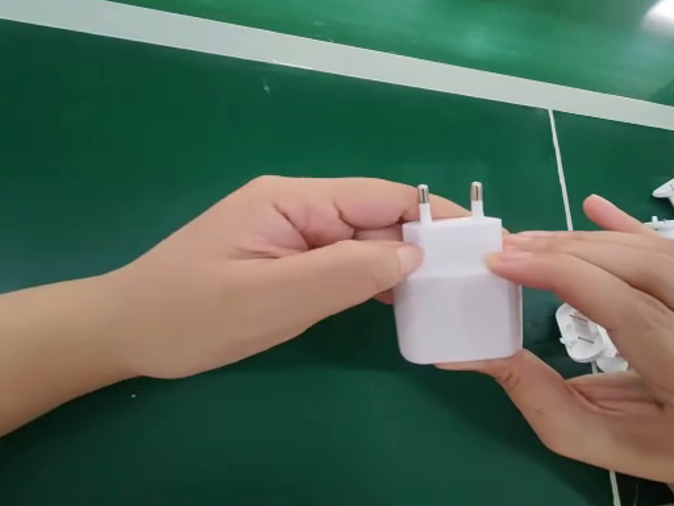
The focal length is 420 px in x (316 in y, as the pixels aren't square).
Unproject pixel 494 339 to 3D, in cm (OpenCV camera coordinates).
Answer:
(5.7, 4.2, 15.0)

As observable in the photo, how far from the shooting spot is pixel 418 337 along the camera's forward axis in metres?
0.156

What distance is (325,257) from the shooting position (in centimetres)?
12.1

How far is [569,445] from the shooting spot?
0.487ft

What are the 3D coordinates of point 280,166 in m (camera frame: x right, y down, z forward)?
(-0.034, -0.072, 0.274)

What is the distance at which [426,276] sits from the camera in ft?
0.473

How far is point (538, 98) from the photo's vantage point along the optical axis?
0.306m

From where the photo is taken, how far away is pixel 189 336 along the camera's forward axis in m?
0.138

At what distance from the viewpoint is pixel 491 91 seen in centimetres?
30.2

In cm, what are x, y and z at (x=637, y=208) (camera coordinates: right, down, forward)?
(23.5, -4.3, 28.3)

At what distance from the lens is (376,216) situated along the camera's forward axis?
0.146 meters

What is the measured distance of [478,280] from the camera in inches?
5.50
